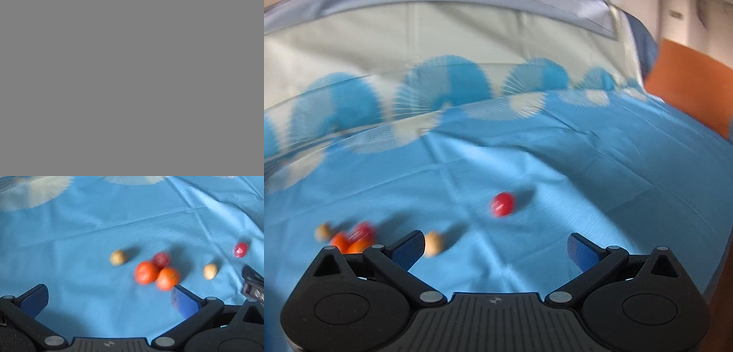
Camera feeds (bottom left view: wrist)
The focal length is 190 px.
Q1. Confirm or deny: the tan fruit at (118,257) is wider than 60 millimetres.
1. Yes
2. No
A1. 2. No

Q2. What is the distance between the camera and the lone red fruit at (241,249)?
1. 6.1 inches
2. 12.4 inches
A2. 2. 12.4 inches

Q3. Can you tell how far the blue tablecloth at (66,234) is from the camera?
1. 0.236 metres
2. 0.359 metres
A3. 2. 0.359 metres

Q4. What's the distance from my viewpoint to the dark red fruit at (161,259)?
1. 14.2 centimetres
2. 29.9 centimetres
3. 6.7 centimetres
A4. 2. 29.9 centimetres

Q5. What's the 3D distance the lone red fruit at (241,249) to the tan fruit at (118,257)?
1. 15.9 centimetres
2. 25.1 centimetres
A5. 2. 25.1 centimetres

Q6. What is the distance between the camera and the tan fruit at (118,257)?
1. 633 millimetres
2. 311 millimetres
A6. 2. 311 millimetres

